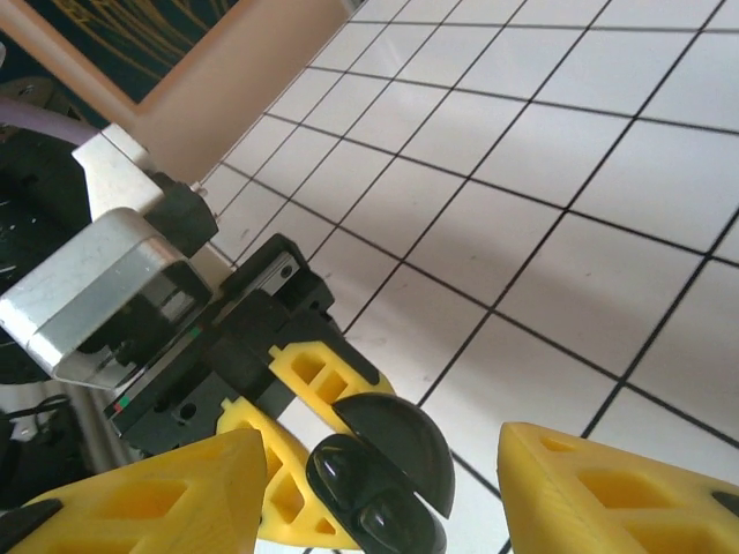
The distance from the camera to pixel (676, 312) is 28.1 centimetres.
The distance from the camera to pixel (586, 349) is 29.6 centimetres.
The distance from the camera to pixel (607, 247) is 32.3 centimetres.
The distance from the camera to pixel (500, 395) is 30.8 centimetres.
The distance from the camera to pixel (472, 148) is 44.0 centimetres.
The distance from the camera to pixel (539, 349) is 31.1 centimetres.
